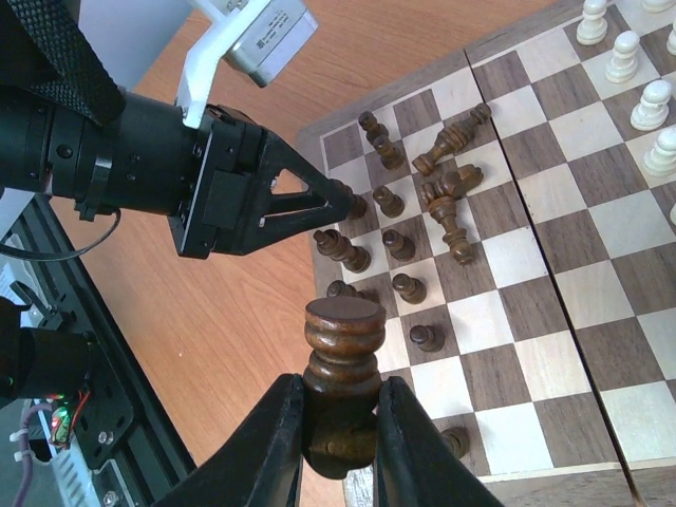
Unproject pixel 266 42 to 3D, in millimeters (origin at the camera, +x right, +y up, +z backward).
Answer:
(-33, 97, -191)

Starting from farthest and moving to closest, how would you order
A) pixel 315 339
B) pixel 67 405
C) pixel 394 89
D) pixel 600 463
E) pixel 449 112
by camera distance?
pixel 67 405 → pixel 394 89 → pixel 449 112 → pixel 600 463 → pixel 315 339

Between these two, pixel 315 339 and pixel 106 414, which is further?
pixel 106 414

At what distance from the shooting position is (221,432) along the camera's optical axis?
320 mm

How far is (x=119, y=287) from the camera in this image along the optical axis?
0.427 meters

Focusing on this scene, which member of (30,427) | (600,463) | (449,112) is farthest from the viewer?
(30,427)

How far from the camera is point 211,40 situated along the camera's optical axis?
18.6 cm

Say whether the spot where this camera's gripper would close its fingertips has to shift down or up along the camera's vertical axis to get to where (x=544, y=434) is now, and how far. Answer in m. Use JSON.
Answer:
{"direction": "down", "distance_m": 0.058}

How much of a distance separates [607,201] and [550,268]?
0.154ft

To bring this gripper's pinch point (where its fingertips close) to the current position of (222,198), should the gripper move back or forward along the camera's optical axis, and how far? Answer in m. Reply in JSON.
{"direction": "forward", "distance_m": 0.092}

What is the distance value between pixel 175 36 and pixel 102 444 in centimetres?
47.8

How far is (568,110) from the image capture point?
24.5cm

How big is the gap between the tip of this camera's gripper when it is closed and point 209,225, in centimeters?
12.1

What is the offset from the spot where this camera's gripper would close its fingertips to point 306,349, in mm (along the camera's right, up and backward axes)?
(-24, -40, -211)

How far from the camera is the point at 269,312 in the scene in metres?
0.331

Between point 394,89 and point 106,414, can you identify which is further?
point 106,414

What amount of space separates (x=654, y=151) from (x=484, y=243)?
0.094m

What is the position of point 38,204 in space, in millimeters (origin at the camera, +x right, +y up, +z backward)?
(-413, 65, -565)

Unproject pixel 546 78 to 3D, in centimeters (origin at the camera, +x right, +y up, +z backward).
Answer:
(13.2, 10.9, -25.7)

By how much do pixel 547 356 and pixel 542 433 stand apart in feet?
0.124

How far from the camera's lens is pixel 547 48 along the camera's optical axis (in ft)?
0.862

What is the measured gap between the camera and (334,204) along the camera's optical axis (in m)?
0.249

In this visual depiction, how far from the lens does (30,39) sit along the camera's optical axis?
0.449ft

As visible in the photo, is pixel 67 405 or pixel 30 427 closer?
pixel 67 405

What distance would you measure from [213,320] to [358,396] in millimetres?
297

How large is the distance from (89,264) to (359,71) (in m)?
0.362

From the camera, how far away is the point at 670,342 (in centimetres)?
19.1
